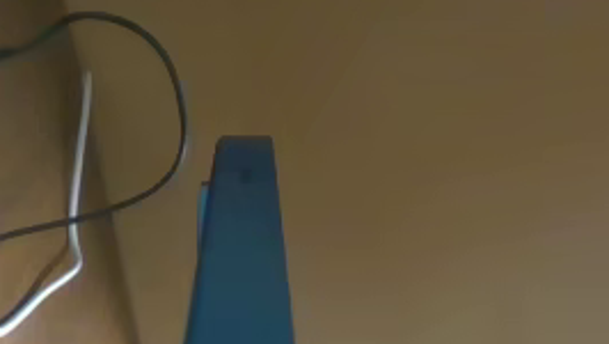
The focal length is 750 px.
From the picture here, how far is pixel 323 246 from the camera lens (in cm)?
91.9

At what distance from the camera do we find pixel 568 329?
0.953m

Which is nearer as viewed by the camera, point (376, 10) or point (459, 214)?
point (376, 10)

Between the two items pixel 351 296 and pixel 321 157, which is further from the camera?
pixel 351 296

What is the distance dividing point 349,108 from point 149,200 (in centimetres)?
27.1

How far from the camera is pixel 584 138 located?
0.872 m

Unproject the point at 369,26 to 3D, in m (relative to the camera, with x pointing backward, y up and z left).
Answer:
(-0.833, 0.155, -0.069)

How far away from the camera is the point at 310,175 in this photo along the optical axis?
0.889 m

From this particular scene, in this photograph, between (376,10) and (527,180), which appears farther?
(527,180)

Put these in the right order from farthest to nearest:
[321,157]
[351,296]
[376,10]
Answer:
[351,296], [321,157], [376,10]

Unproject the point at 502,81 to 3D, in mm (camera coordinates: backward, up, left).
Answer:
(-852, 97, -216)

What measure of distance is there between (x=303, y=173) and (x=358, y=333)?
23.2cm

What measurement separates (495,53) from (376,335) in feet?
1.236

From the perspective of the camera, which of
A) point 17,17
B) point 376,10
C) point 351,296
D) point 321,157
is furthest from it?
point 351,296

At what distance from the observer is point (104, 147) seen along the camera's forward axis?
88.8 centimetres

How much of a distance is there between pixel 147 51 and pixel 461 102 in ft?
1.171

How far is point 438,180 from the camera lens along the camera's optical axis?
88.9 cm

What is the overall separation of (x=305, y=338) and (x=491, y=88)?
38.6 cm

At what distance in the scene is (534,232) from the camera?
0.911m

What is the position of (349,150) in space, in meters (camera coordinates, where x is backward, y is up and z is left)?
(-0.879, 0.023, -0.050)

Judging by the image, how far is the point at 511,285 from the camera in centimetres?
93.3

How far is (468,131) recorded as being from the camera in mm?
870

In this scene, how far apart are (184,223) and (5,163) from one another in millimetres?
322
